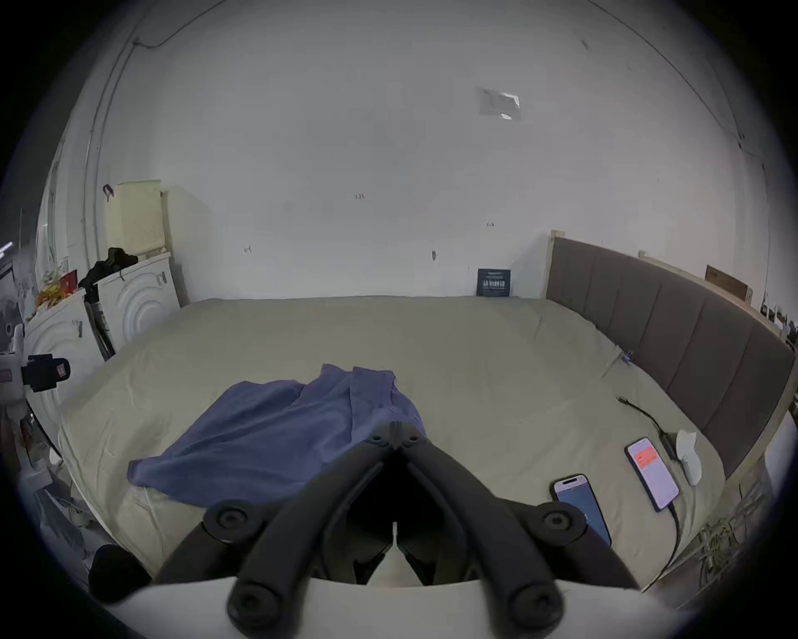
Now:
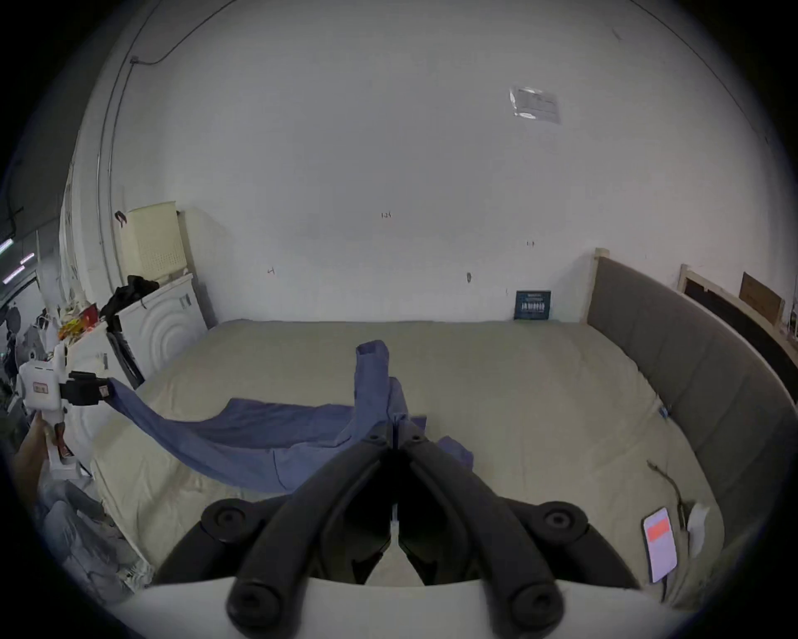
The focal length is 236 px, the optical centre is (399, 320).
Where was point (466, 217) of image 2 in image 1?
[431, 200]
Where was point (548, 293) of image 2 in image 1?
[507, 272]
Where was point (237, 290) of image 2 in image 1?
[211, 269]
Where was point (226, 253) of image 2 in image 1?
[204, 233]
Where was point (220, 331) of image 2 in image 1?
[192, 309]
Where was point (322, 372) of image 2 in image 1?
[294, 331]
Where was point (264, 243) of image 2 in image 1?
[243, 221]
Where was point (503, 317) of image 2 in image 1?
[466, 292]
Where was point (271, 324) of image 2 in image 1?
[244, 301]
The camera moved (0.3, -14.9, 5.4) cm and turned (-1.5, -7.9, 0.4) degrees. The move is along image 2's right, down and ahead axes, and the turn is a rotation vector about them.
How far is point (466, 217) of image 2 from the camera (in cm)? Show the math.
In image 1: (431, 200)
Lens distortion: too large to triangulate
Estimated depth ~ 86.8 cm
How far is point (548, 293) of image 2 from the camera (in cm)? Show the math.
In image 1: (507, 272)
Lens distortion: too large to triangulate
Estimated depth ~ 93.8 cm
